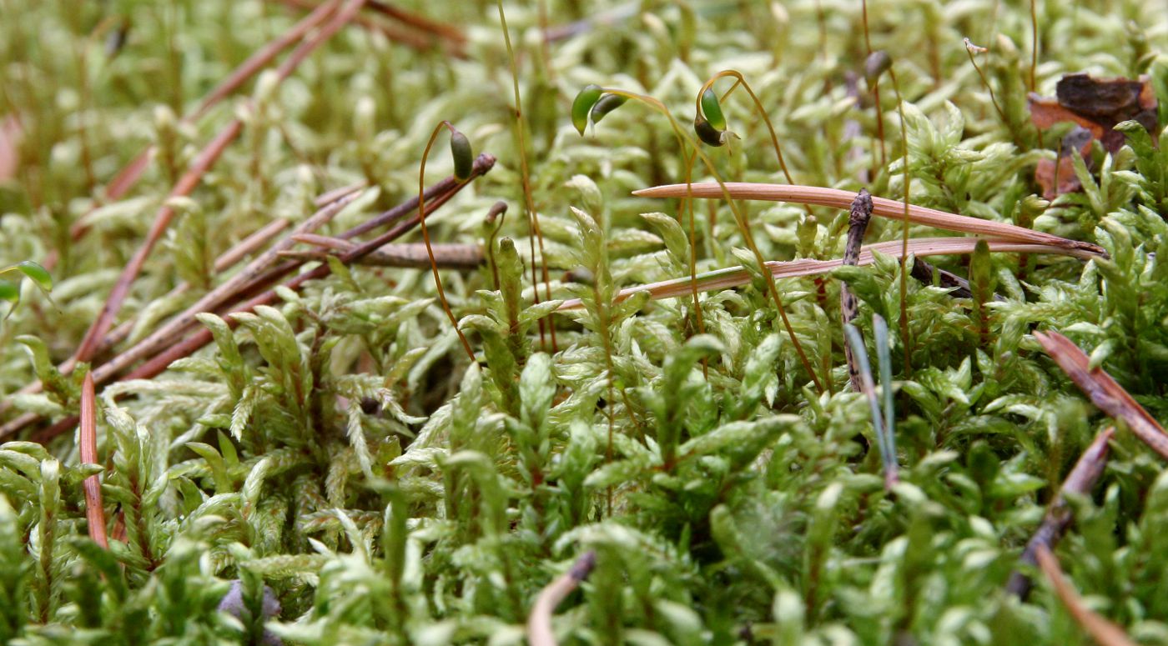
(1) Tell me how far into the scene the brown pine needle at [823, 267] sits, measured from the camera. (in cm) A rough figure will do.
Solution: Roughly 9 cm.
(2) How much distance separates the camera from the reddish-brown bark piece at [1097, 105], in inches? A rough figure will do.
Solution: Roughly 4 in.
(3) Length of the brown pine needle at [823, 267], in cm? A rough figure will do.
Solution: Roughly 4 cm.
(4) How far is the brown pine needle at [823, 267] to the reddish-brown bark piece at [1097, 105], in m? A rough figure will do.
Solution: Roughly 0.03 m.
